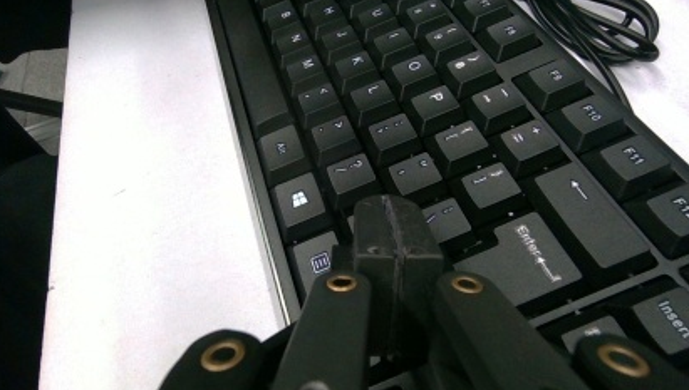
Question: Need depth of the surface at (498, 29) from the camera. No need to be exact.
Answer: About 14 cm

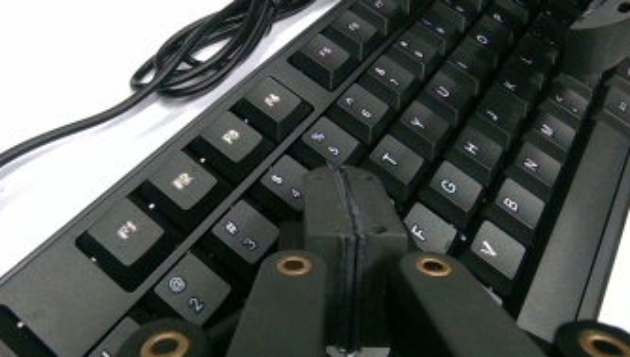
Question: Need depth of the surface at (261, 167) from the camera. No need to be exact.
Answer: About 12 cm

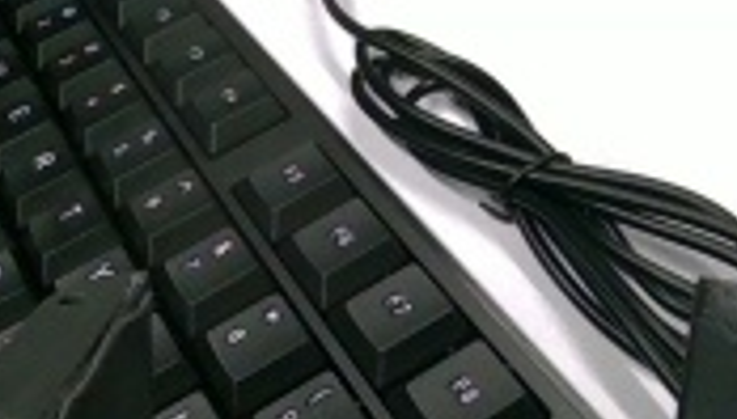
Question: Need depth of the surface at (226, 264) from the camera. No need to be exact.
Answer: About 16 cm

